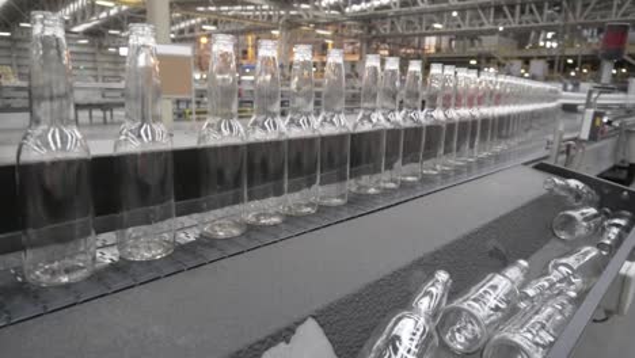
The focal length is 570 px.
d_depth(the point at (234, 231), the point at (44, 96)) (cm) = 13.8
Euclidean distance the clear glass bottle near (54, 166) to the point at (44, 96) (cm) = 6.0
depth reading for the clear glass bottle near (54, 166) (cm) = 48.0
